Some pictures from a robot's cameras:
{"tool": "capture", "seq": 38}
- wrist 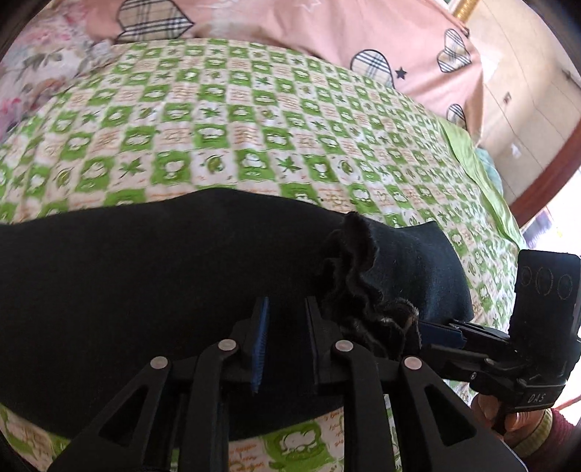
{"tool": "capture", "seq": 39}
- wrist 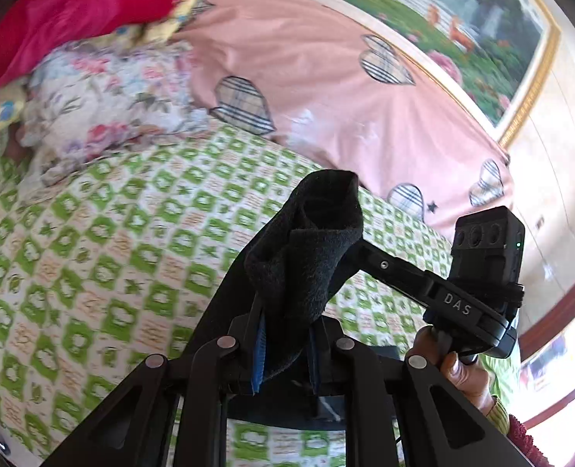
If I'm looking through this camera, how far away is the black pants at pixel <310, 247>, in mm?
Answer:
92 mm
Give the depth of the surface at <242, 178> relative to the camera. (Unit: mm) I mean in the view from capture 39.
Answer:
455 mm
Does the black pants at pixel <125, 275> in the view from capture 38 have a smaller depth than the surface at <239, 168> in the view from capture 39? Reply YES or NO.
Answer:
YES
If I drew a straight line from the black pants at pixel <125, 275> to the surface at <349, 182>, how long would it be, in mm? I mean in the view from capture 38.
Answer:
241 mm
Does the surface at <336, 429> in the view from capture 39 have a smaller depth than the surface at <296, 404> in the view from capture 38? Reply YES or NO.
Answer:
NO
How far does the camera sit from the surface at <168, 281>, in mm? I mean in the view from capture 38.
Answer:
110 mm
